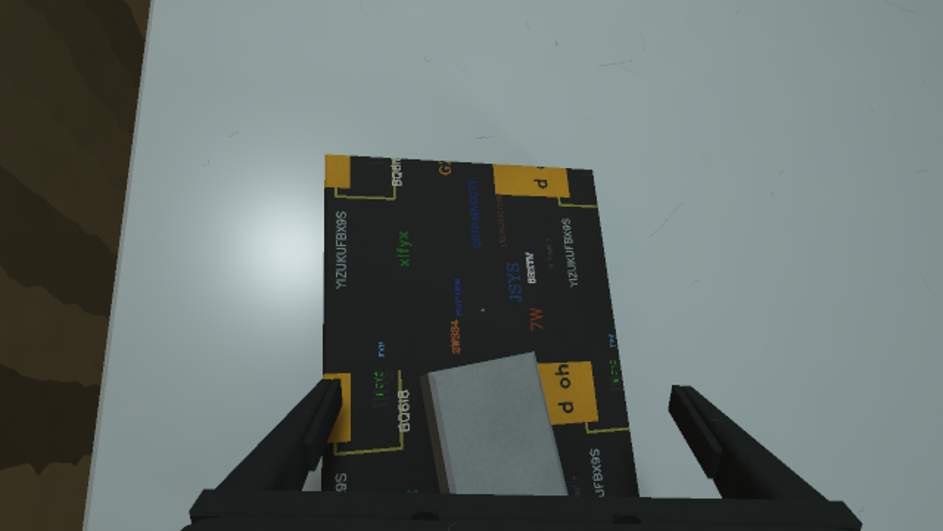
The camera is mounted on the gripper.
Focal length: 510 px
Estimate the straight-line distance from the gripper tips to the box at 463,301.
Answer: 4.0 centimetres
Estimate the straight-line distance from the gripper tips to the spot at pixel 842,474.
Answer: 16.8 centimetres
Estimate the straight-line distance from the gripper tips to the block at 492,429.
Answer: 1.2 centimetres
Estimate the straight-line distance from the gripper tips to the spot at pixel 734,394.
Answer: 12.1 centimetres
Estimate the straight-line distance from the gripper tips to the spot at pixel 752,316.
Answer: 14.0 centimetres
